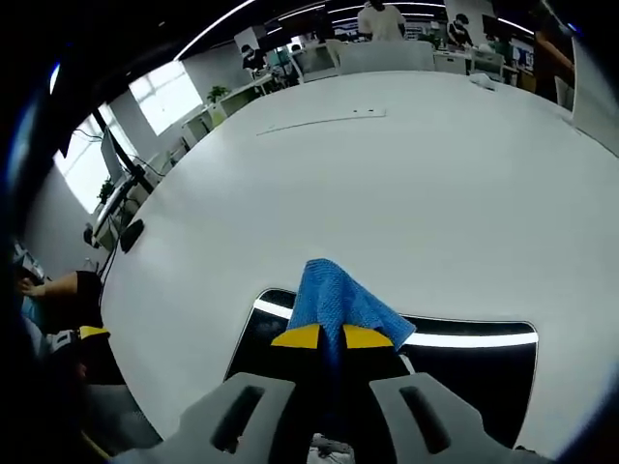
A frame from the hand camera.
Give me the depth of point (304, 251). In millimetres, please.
181

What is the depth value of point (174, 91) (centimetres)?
296.3

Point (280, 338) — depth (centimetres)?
8.6

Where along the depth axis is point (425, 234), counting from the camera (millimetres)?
157

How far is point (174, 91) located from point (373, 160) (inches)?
220.8

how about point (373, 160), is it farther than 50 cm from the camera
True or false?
False

